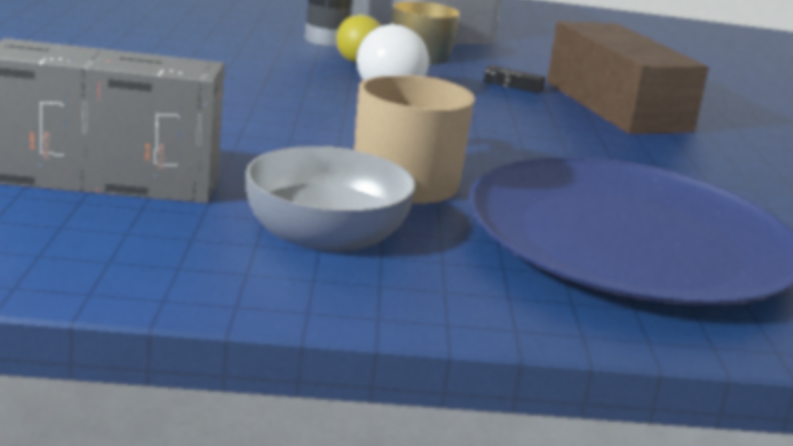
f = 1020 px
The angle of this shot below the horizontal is 24°.
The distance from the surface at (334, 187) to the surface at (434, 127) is 2.8 inches.
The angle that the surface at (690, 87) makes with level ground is 90°.
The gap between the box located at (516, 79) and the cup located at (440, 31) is 1.9 inches.
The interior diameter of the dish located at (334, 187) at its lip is 3.6 inches.
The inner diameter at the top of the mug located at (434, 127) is 2.6 inches.
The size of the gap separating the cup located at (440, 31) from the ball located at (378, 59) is 3.0 inches.
